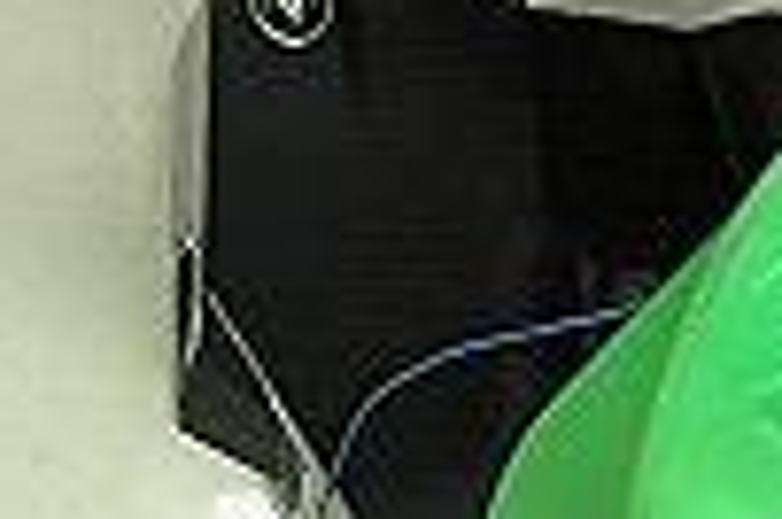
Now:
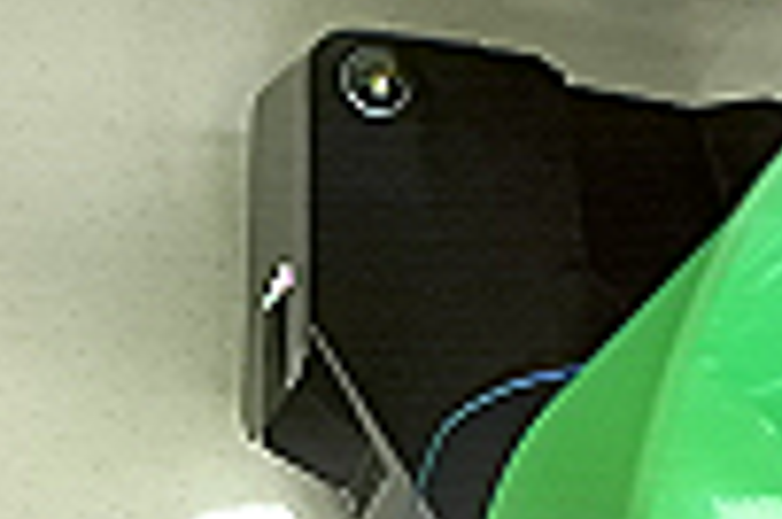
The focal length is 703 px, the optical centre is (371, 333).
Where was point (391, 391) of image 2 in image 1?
[301, 368]
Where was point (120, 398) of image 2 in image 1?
[62, 381]
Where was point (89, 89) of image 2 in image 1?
[19, 46]
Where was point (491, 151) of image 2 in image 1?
[431, 82]
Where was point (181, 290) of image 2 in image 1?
[127, 262]
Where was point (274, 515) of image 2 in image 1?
[235, 503]
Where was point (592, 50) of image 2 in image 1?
out of view
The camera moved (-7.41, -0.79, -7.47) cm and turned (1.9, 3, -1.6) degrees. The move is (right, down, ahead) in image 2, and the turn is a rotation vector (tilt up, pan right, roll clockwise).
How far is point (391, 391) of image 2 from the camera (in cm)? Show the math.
Match in image 1: (301, 368)
Lens distortion: small
Corrected for the turn = (301, 368) rotated by (-1.9, -3, 1.6) degrees = (262, 389)
Parallax in x = 262 − 391 = -129 px
Pixels from centre = 262 − 371 = -109 px
Depth = (focal length × move right − pixels from centre × move ahead) / parallax = (703 × (-7.41) − (-109) × (-7.47)) / (-129) = (-5209.23 − 814.23) / (-129) = -6023.46 / (-129) = 46.7 cm
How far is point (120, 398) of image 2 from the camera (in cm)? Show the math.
Match in image 1: (62, 381)
Lens distortion: small
Corrected for the turn = (62, 381) rotated by (-1.9, -3, 1.6) degrees = (15, 397)
Parallax in x = 15 − 120 = -105 px
Pixels from centre = 15 − 371 = -356 px
Depth = (focal length × move right − pixels from centre × move ahead) / parallax = (703 × (-7.41) − (-356) × (-7.47)) / (-105) = (-5209.23 − 2659.32) / (-105) = -7868.55 / (-105) = 74.9 cm
